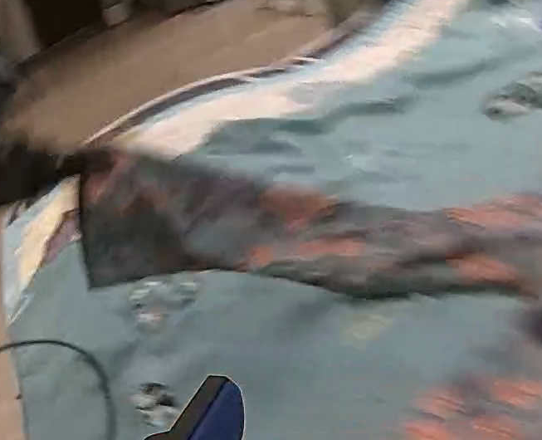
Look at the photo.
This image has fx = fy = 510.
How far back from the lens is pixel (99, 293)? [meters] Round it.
0.53 meters
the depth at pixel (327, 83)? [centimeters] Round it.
80 centimeters
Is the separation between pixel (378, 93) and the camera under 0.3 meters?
No
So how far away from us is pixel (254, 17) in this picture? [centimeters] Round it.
300 centimeters
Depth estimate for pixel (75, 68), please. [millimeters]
3679 millimeters
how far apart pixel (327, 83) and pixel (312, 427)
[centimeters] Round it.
64 centimeters
